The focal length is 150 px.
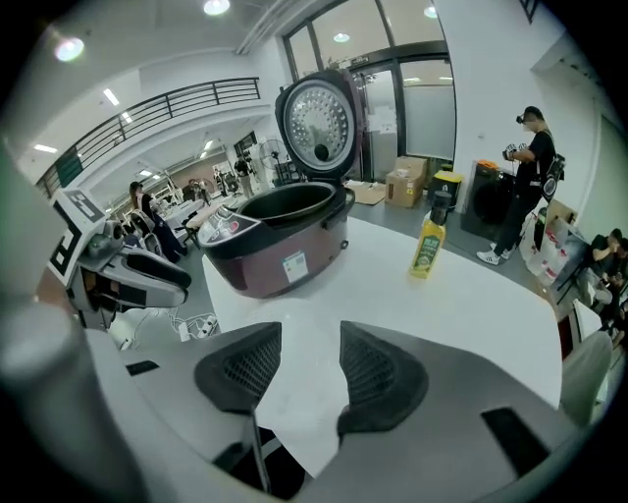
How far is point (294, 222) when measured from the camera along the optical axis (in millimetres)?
239

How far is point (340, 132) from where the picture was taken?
0.29m

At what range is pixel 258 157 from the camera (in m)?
4.26

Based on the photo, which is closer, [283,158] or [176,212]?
[176,212]

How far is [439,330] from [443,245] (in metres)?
1.65

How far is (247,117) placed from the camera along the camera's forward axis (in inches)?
124.39

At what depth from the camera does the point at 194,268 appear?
190.9 cm

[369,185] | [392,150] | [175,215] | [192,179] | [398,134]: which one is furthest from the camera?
[192,179]

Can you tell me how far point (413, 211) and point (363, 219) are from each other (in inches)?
31.59

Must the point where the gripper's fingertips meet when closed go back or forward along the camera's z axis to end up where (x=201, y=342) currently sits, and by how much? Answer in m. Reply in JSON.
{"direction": "back", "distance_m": 0.048}

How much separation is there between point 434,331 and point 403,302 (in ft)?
0.29

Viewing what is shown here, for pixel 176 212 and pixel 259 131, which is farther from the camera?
pixel 259 131

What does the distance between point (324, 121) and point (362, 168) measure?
333.7 cm

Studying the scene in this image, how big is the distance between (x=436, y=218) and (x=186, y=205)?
3213 mm

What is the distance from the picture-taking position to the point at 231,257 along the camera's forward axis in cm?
20.8

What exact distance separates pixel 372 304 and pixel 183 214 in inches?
109.83

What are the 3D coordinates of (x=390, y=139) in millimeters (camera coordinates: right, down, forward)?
(1502, -2074, 2279)

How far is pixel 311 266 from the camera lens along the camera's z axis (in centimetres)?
29.2

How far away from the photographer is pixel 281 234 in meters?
0.22

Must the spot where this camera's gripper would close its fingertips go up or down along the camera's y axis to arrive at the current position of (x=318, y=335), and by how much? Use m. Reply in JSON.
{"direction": "down", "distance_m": 0.119}

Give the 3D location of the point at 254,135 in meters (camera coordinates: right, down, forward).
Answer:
(-2.078, -4.113, 4.434)

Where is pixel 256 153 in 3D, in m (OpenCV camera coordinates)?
(-1.803, -3.084, 4.211)

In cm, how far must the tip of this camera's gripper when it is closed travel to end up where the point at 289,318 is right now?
22.4

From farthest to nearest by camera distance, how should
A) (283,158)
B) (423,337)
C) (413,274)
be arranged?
1. (283,158)
2. (413,274)
3. (423,337)

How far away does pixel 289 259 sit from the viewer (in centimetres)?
25.2

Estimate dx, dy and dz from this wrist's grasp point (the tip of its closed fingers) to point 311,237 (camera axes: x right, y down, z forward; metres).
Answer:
(0.007, -0.072, 0.152)
